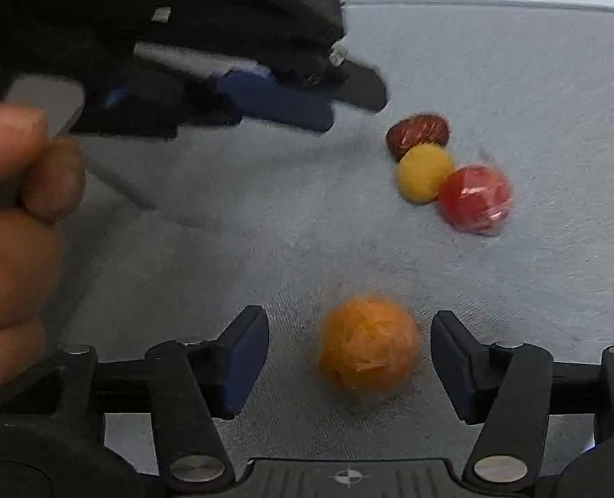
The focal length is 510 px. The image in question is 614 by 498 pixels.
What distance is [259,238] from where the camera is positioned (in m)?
0.272

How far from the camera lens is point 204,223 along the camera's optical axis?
0.294 meters

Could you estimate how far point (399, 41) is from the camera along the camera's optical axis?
31.5 cm

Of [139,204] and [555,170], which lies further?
[139,204]

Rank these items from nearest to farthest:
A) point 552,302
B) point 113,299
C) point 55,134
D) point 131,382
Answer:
1. point 131,382
2. point 55,134
3. point 552,302
4. point 113,299

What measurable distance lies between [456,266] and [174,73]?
143mm

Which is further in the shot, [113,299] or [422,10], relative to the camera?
[422,10]

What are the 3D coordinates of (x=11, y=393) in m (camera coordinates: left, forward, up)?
(0.052, 0.077, -0.026)

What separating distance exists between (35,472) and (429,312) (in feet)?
0.593

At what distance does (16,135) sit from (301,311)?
16.9cm

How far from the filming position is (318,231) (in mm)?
260

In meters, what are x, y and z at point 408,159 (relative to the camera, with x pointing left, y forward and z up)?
(-0.047, 0.237, 0.042)

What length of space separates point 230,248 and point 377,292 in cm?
8.8

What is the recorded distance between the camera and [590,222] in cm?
20.5

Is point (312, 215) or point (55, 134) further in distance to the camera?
point (312, 215)

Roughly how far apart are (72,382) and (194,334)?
0.580ft

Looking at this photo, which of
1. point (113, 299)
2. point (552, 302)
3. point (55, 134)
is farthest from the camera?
point (113, 299)

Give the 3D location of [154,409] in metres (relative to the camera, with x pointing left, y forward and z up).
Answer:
(0.024, 0.076, -0.025)

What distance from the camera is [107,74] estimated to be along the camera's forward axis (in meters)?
0.123

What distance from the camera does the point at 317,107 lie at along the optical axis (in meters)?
0.211

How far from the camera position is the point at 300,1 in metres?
0.116

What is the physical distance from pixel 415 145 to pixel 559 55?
0.112m

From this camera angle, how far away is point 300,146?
29.7 cm
